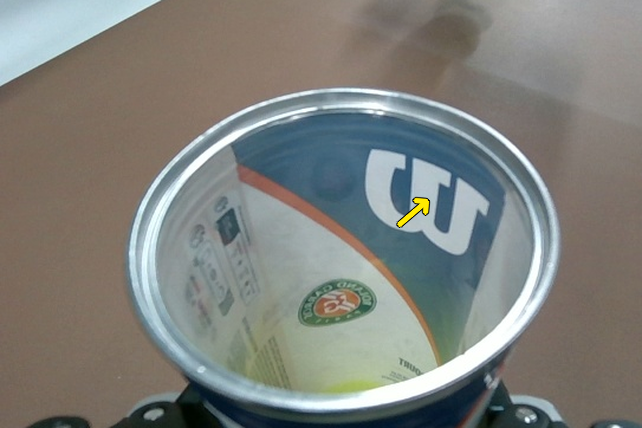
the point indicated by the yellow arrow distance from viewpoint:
5.5 inches
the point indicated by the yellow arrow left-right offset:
0.9 inches to the right
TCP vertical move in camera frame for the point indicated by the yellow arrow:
up
